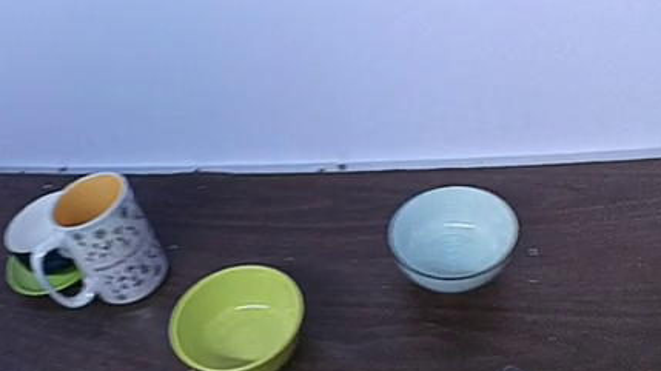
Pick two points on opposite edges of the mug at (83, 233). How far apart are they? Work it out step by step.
Real span ~ 13.2 cm
Opposite edges: (61, 191), (120, 303)
Span in the image = sqrt((120 - 61)**2 + (303 - 191)**2) = 127 px
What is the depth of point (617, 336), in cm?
33.3
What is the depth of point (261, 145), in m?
0.68
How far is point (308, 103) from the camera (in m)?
0.62
